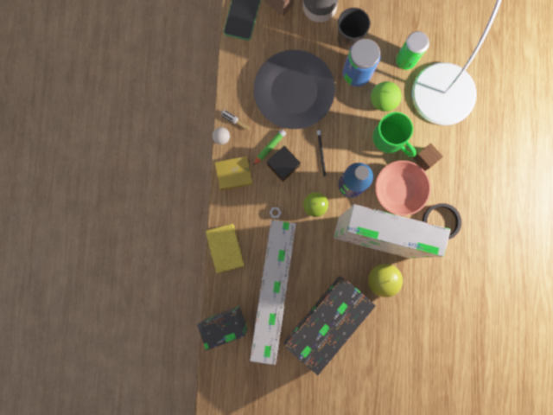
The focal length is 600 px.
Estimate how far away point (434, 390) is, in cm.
146.3
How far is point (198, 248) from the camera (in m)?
2.284
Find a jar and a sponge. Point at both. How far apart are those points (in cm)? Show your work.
Jar: pixel (361, 62), depth: about 138.7 cm
Sponge: pixel (225, 248), depth: about 146.1 cm
Difference in the image plane: about 53.9 cm
Depth difference = 146.1 - 138.7 = 7.4 cm
Distance = sqrt(difference in the image plane^2 + depth difference^2) = sqrt(53.9^2 + 7.4^2) = 54.4 cm
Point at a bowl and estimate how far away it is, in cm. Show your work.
Position in the image: (403, 188)
Edges: (376, 188), (429, 188)
Size in pixels = 429 - 376 = 53 px
Actual size: about 13.1 cm
Distance from the camera = focal length * actual size / size in pixels = 600 * 13.1 / 53 = 148.3 cm
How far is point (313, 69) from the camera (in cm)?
153.0
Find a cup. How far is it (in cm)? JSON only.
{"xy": [352, 27], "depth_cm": 153.0}
